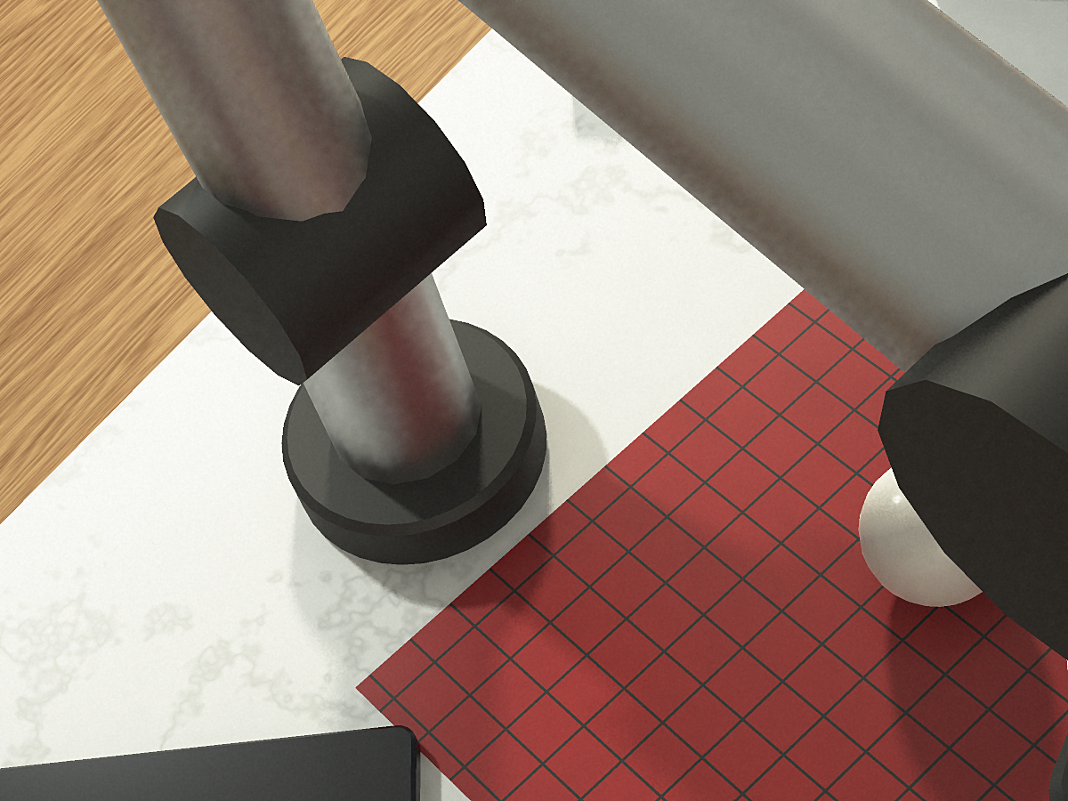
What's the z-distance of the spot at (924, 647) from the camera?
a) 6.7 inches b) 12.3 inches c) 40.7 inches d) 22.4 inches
c
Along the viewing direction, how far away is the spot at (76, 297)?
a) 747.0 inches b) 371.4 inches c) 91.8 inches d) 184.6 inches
c
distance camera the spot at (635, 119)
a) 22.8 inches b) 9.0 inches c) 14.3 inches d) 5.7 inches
a
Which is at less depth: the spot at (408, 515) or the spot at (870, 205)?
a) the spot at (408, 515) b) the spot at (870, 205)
b
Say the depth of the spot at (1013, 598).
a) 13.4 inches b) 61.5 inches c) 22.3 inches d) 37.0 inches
c
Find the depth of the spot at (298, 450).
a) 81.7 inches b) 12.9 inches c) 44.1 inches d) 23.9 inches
c
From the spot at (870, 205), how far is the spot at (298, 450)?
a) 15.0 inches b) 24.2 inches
b
